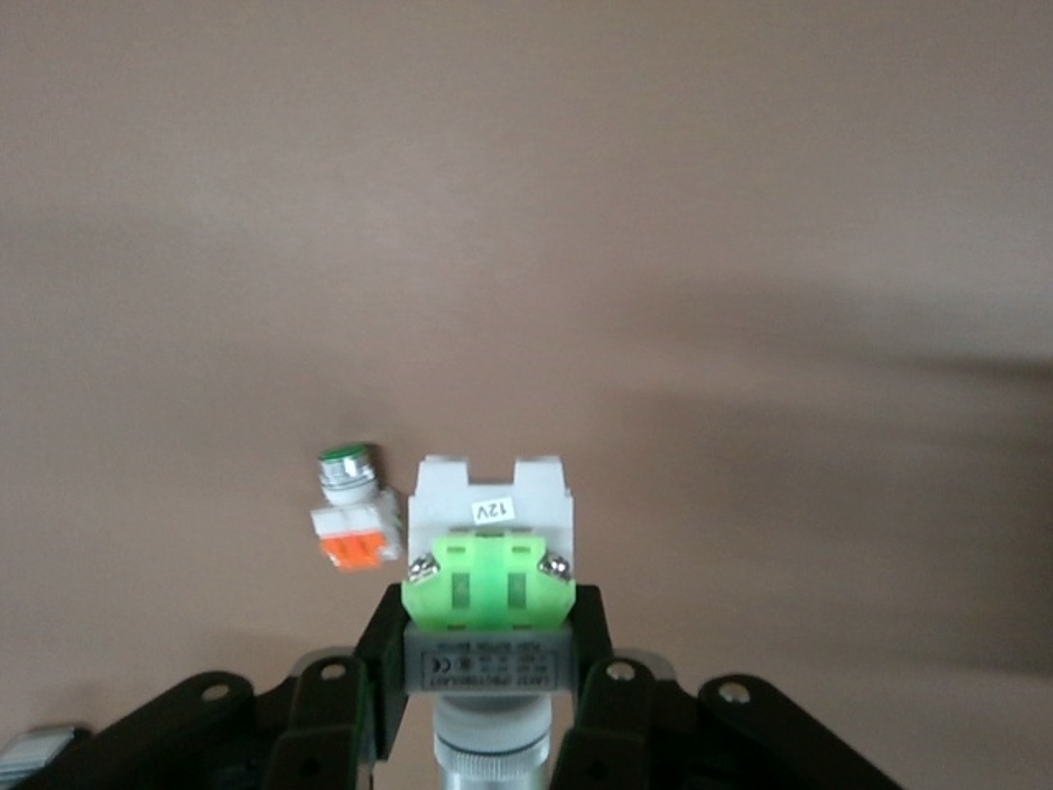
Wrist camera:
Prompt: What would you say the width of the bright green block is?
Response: 21 mm

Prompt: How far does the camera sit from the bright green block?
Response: 143 mm

